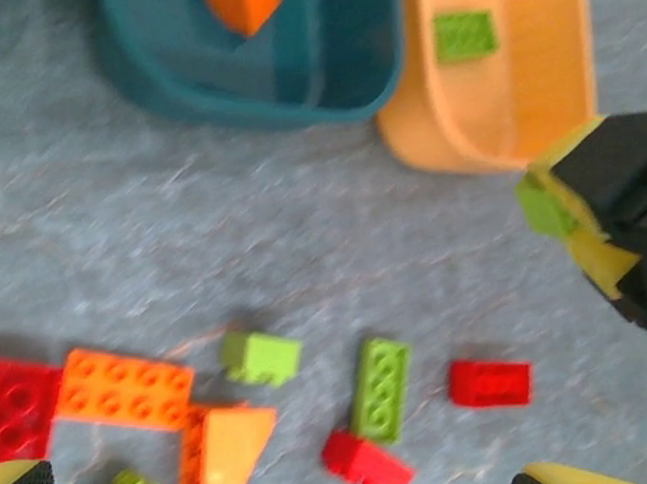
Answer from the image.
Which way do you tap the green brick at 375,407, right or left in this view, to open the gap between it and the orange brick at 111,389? right
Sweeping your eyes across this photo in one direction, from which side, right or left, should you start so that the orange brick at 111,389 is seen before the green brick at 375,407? left
